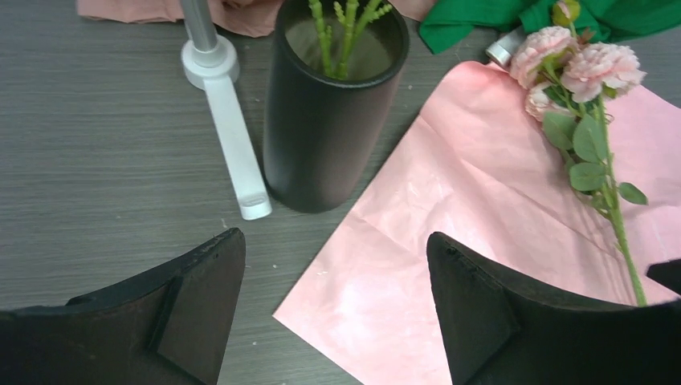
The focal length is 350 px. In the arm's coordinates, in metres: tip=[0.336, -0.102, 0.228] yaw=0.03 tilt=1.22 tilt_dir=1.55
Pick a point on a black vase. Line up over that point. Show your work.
Black vase: pixel (324, 111)
Going straight down, the gripper lands at: (304, 282)
Error right in the picture ≈ -0.004 m
Error up in the picture ≈ 0.074 m
Picture right, in the arm's axes = (cos(yaw), sin(yaw)) = (cos(0.03), sin(0.03)) = (1.000, 0.030)
Picture up, in the arm's axes = (-sin(yaw), cos(yaw)) = (-0.030, 1.000)
Move = error right × picture right + error up × picture up = -0.004 × (1.000, 0.030) + 0.074 × (-0.030, 1.000) = (-0.006, 0.074) m
Target = tip + move = (0.336, -0.102) + (-0.006, 0.074) = (0.330, -0.028) m
Distance to move = √((-0.006)² + 0.074²) = 0.074 m
Lined up already (within 0.02 m)? 0.074 ≥ 0.02, so no
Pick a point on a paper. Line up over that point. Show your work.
Paper: pixel (469, 182)
Going straight down, the gripper lands at: (304, 282)
Error right in the picture ≈ 0.183 m
Error up in the picture ≈ 0.114 m
Picture right, in the arm's axes = (cos(yaw), sin(yaw)) = (cos(0.03), sin(0.03)) = (1.000, 0.030)
Picture up, in the arm's axes = (-sin(yaw), cos(yaw)) = (-0.030, 1.000)
Move = error right × picture right + error up × picture up = 0.183 × (1.000, 0.030) + 0.114 × (-0.030, 1.000) = (0.180, 0.119) m
Target = tip + move = (0.336, -0.102) + (0.180, 0.119) = (0.516, 0.017) m
Distance to move = √(0.180² + 0.119²) = 0.216 m
Lined up already (within 0.02 m)? 0.216 ≥ 0.02, so no
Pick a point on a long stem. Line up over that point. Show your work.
Long stem: pixel (616, 212)
Going straight down, the gripper lands at: (304, 282)
Error right in the picture ≈ 0.348 m
Error up in the picture ≈ 0.080 m
Picture right, in the arm's axes = (cos(yaw), sin(yaw)) = (cos(0.03), sin(0.03)) = (1.000, 0.030)
Picture up, in the arm's axes = (-sin(yaw), cos(yaw)) = (-0.030, 1.000)
Move = error right × picture right + error up × picture up = 0.348 × (1.000, 0.030) + 0.080 × (-0.030, 1.000) = (0.346, 0.090) m
Target = tip + move = (0.336, -0.102) + (0.346, 0.090) = (0.682, -0.012) m
Distance to move = √(0.346² + 0.090²) = 0.358 m
Lined up already (within 0.02 m)? 0.358 ≥ 0.02, so no
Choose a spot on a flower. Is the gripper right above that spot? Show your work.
Flower: pixel (604, 66)
Going straight down, the gripper lands at: (304, 282)
Error right in the picture ≈ 0.299 m
Error up in the picture ≈ 0.216 m
Picture right, in the arm's axes = (cos(yaw), sin(yaw)) = (cos(0.03), sin(0.03)) = (1.000, 0.030)
Picture up, in the arm's axes = (-sin(yaw), cos(yaw)) = (-0.030, 1.000)
Move = error right × picture right + error up × picture up = 0.299 × (1.000, 0.030) + 0.216 × (-0.030, 1.000) = (0.293, 0.225) m
Target = tip + move = (0.336, -0.102) + (0.293, 0.225) = (0.629, 0.123) m
Distance to move = √(0.293² + 0.225²) = 0.369 m
Lined up (within 0.02 m)? 0.369 ≥ 0.02, so no
